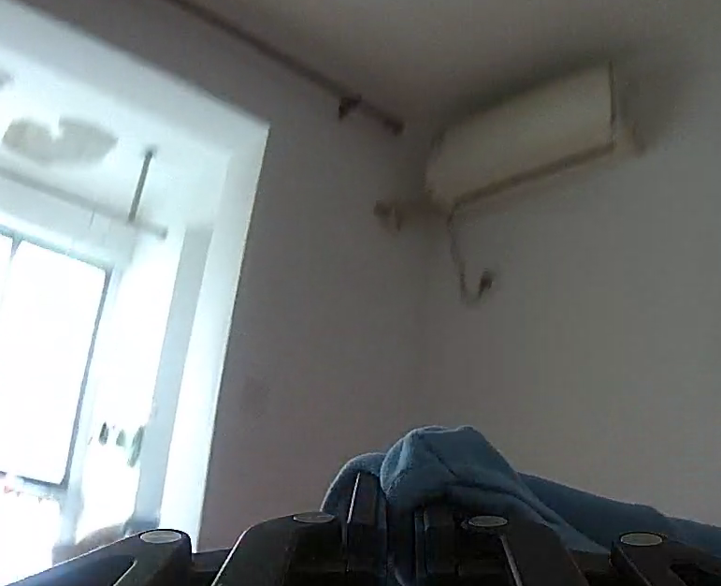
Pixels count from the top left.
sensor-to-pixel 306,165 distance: 7.6 feet
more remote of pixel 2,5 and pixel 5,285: Pixel 5,285
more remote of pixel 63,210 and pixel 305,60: Pixel 63,210
